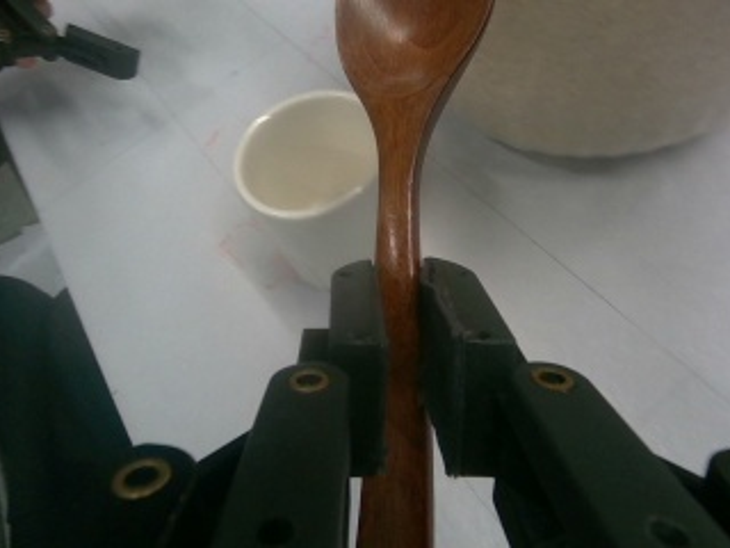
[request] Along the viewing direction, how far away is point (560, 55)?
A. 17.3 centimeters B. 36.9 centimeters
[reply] A. 17.3 centimeters
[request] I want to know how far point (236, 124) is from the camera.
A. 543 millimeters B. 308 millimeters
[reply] B. 308 millimeters
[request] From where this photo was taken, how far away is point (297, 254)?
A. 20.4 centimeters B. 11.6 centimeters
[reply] A. 20.4 centimeters
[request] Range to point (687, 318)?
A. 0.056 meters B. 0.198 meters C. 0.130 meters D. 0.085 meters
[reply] B. 0.198 meters
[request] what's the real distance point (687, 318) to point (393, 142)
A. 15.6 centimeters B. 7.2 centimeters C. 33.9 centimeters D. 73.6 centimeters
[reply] A. 15.6 centimeters
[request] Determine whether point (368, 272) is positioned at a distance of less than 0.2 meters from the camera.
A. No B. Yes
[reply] B. Yes
